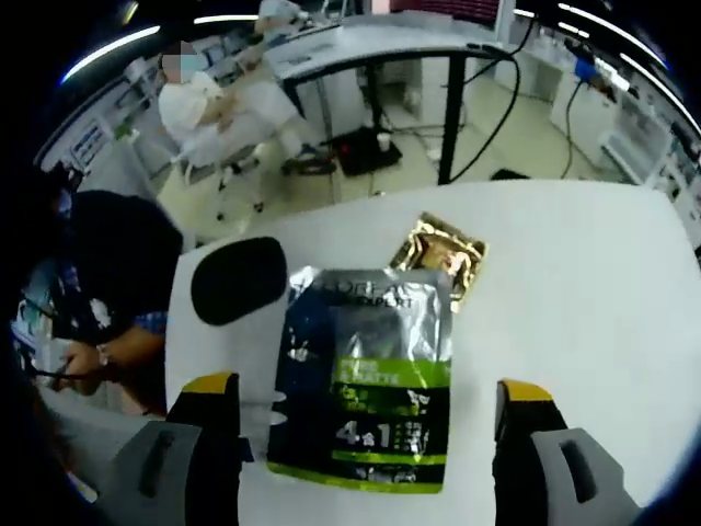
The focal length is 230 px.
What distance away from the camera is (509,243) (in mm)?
170

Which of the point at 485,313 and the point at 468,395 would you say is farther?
the point at 485,313

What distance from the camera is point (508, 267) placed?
0.528 feet

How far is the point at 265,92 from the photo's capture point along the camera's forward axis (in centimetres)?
74.7

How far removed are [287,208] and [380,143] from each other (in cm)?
64.9

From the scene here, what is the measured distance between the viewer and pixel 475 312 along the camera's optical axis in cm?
15.0

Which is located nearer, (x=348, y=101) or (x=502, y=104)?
(x=348, y=101)

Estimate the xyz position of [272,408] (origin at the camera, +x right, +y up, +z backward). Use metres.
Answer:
(-0.066, -0.094, -0.135)

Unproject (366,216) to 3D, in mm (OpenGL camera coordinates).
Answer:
(1, 50, -197)

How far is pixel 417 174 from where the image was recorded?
1.218 metres

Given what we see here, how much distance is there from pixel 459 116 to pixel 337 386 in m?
0.528

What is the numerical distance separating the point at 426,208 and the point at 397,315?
10.0cm

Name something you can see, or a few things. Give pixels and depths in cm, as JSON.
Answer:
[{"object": "dark sachet", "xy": [368, 378], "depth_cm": 13.6}, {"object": "gold sachet", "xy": [443, 253], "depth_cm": 16.9}]

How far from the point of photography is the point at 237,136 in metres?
0.841

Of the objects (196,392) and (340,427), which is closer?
(196,392)

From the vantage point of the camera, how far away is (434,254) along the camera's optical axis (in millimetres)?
170

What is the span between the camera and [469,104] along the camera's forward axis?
1608 mm

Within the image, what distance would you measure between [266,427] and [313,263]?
13.3 cm
